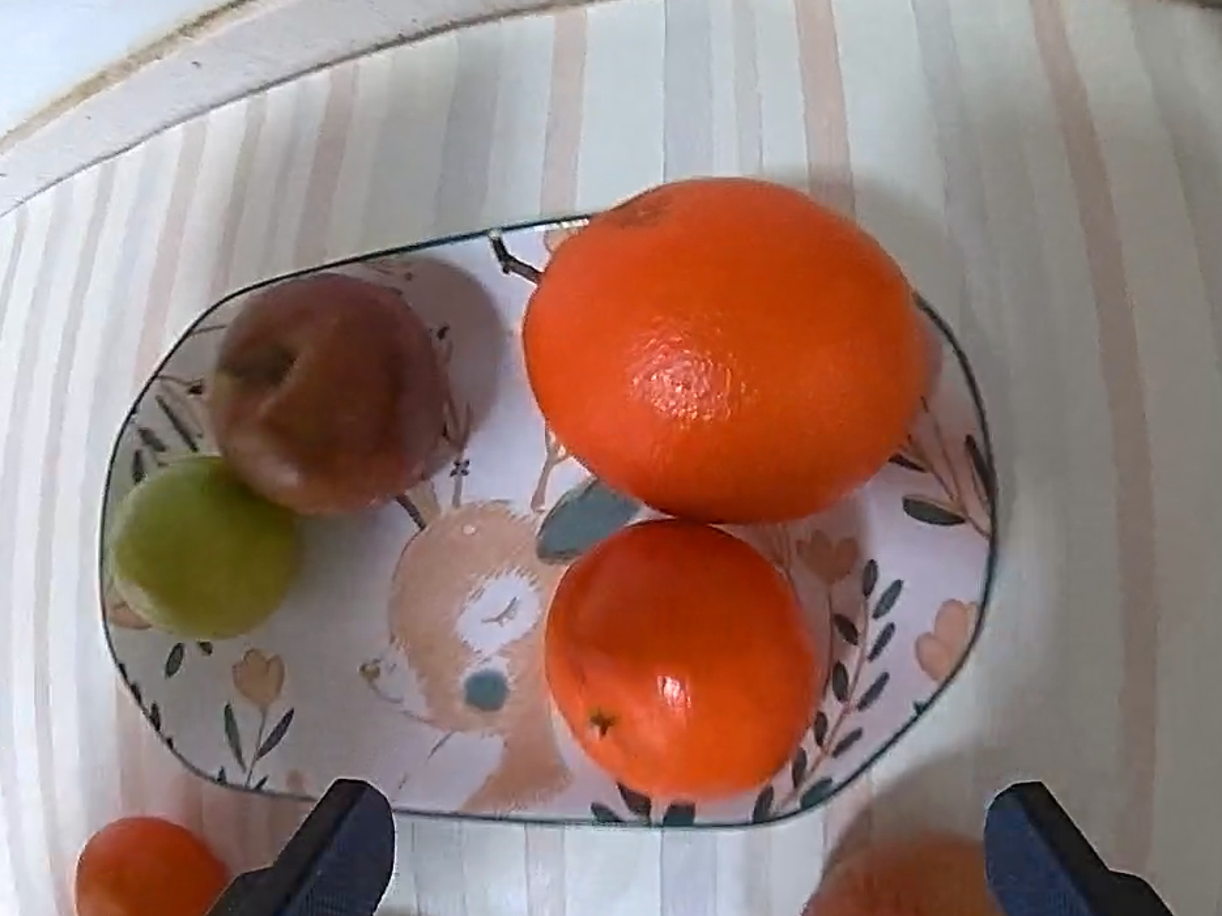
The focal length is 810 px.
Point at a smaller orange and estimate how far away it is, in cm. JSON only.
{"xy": [680, 663], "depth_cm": 15.2}
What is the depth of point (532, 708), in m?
0.21
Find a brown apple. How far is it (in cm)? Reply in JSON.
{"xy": [327, 391], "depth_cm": 17.2}
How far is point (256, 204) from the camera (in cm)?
25.3
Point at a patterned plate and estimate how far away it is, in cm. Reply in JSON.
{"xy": [953, 648], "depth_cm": 17.7}
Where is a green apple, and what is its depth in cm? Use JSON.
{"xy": [203, 546], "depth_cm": 18.3}
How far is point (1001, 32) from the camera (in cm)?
20.9
